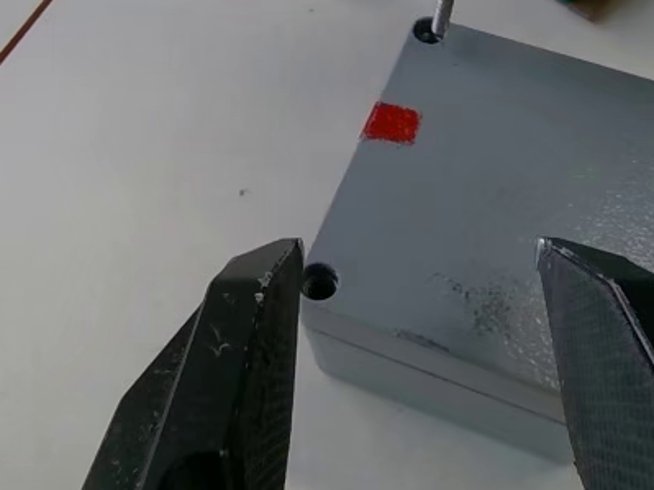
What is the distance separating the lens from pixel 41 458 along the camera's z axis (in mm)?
166

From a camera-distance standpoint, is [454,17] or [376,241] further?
[454,17]

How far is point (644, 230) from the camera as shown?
12.5 centimetres

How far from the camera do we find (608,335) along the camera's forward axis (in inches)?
2.92

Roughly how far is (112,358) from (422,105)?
0.105m

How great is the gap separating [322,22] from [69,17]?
91mm

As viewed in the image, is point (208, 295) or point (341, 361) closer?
point (208, 295)

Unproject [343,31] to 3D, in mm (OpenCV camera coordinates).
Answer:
(6, -74, 219)

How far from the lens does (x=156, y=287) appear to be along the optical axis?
0.598 feet

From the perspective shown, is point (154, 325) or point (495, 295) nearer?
point (495, 295)

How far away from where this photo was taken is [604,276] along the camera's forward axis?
7.6 centimetres

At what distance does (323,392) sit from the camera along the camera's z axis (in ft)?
0.553

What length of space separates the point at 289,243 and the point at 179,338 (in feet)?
0.088

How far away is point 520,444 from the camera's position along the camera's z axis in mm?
156

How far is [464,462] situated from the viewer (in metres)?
0.159

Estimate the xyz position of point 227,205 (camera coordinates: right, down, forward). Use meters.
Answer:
(-0.029, -0.012, 0.192)
